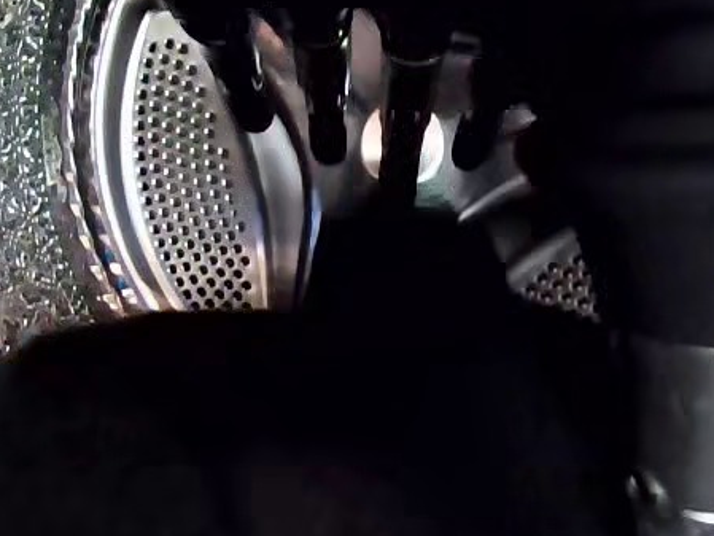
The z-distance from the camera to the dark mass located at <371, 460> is 82 mm.
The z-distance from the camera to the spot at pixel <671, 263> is 60 mm.
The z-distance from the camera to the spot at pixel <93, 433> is 86 mm.
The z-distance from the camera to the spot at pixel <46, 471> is 83 mm.
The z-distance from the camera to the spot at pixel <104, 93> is 419 mm.
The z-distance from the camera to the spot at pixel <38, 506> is 80 mm.
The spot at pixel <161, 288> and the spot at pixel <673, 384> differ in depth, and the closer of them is the spot at pixel <673, 384>.
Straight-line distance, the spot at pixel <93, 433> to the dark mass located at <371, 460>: 46 mm.
